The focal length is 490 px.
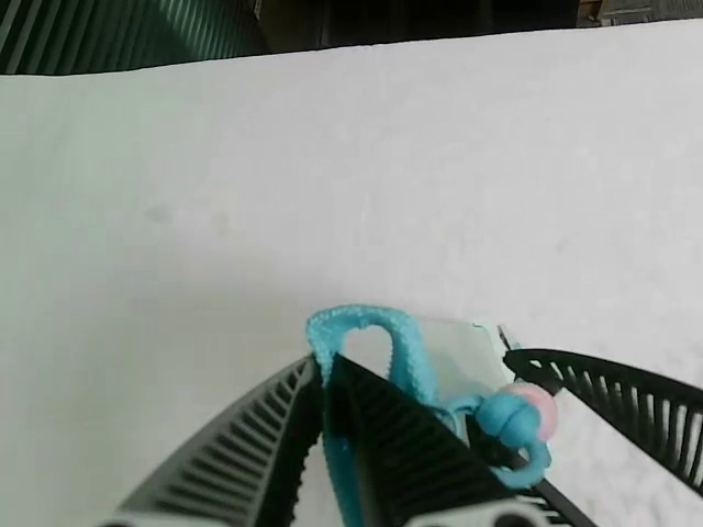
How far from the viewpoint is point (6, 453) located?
35.8 centimetres

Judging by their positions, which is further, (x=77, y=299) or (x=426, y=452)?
(x=77, y=299)

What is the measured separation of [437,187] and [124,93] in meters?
0.256

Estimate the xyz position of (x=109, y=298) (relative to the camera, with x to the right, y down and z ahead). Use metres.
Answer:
(-0.176, 0.026, 0.362)

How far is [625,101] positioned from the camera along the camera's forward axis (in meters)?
0.315

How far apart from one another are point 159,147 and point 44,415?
21.2 centimetres

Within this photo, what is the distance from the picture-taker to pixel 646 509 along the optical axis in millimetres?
244

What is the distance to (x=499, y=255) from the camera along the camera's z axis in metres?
0.315

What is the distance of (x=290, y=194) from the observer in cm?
34.8

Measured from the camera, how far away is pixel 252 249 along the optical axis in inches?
13.64

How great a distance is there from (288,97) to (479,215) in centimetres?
16.3

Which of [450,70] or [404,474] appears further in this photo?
[450,70]

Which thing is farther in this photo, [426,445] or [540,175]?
[540,175]

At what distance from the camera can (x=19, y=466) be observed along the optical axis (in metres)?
0.354

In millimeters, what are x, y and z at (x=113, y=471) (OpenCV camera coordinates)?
(-161, 142, 338)

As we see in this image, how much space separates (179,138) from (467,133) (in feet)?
0.691

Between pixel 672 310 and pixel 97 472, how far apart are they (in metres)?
0.382

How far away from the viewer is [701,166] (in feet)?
0.986

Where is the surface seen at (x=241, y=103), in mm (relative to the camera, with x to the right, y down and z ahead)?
(-82, -118, 369)

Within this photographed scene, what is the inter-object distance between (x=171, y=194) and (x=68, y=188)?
8.9cm

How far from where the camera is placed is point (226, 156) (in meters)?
0.363
